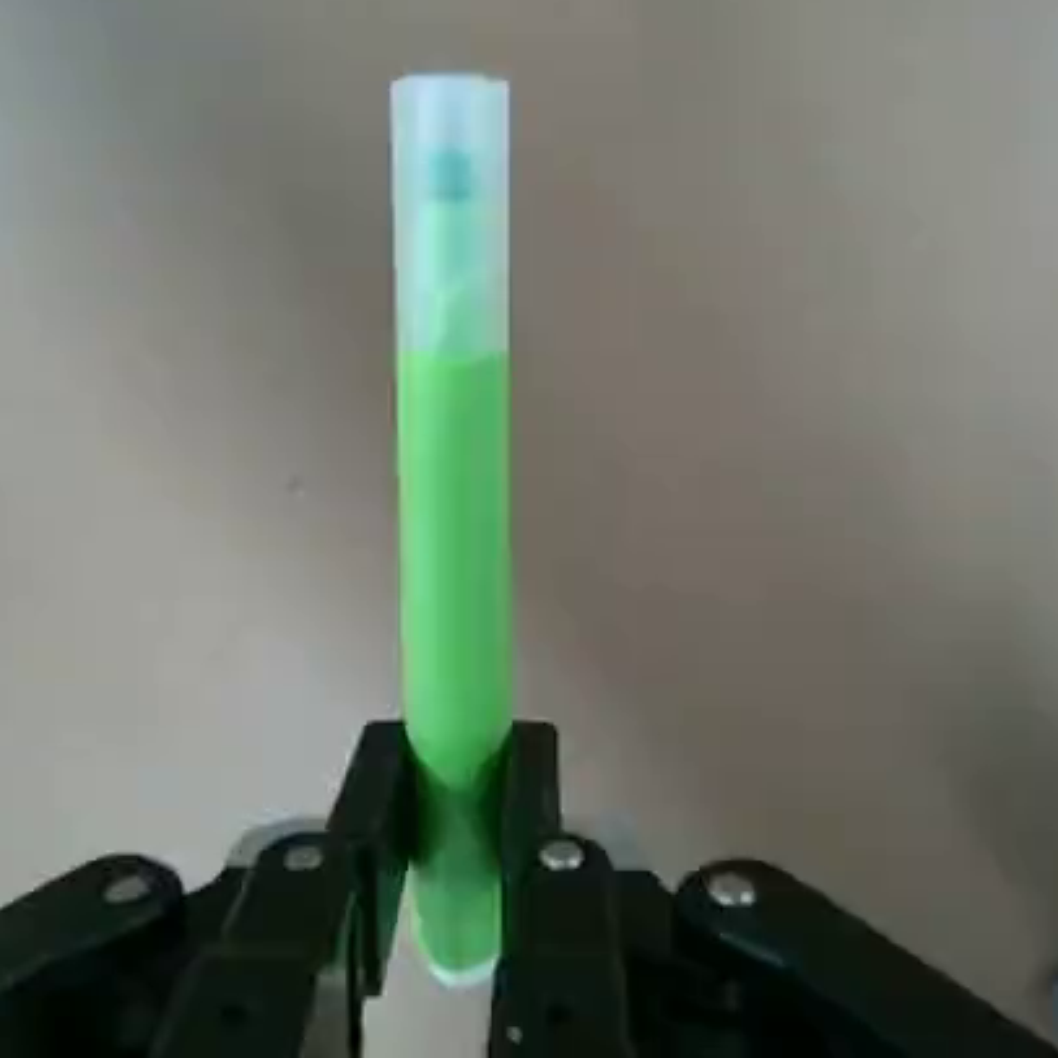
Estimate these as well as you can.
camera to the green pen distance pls 0.135 m
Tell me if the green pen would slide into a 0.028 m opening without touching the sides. yep
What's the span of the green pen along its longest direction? 0.124 m
